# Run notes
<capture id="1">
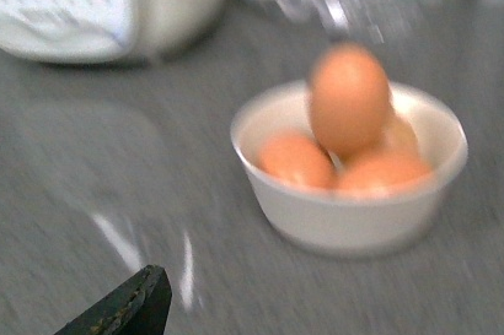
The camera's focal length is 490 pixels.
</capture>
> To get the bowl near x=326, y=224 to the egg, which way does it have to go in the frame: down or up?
Up
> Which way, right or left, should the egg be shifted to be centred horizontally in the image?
Left
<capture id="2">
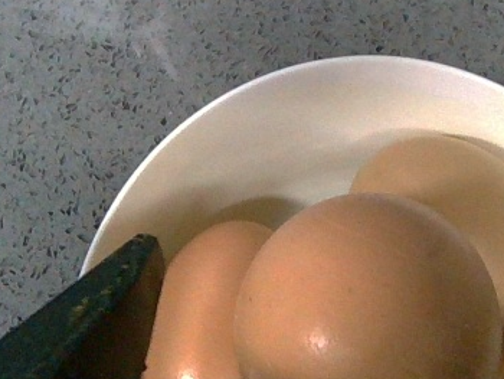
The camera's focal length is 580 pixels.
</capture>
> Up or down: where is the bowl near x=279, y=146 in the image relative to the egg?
Up
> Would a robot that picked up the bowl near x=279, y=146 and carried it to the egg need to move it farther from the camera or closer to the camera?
Closer
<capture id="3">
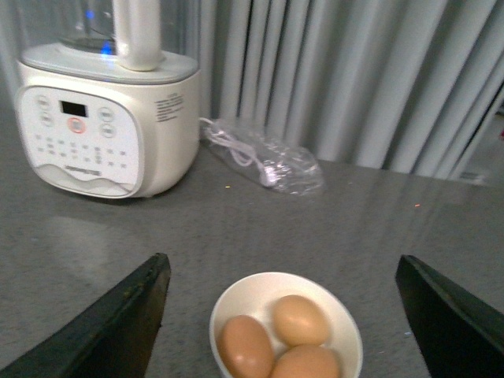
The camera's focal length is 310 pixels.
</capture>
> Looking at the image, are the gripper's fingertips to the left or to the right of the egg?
Left
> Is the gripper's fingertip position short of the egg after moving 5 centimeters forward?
Yep
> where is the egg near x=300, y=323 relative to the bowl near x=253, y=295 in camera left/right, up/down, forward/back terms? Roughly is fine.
4 centimeters to the right, 1 centimeter down, 3 centimeters back
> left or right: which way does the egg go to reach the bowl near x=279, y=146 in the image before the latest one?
Left
